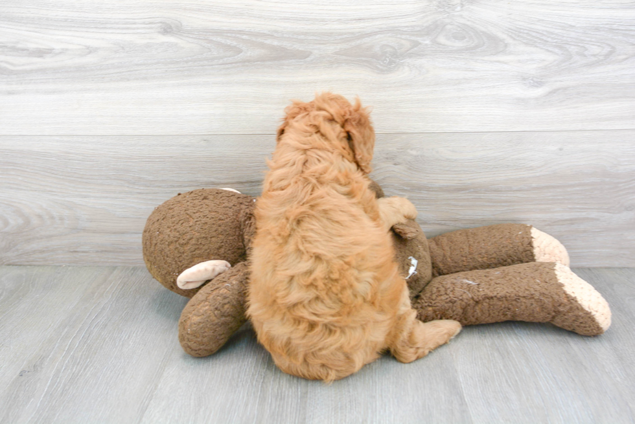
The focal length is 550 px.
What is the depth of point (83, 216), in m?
0.79
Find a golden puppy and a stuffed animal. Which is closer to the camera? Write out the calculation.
Golden puppy: at (331, 252), depth ≈ 53.5 cm
Stuffed animal: at (428, 269), depth ≈ 66.6 cm
Compare the depths: 53.5 < 66.6
Answer: golden puppy
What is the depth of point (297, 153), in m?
0.56
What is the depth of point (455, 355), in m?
0.61
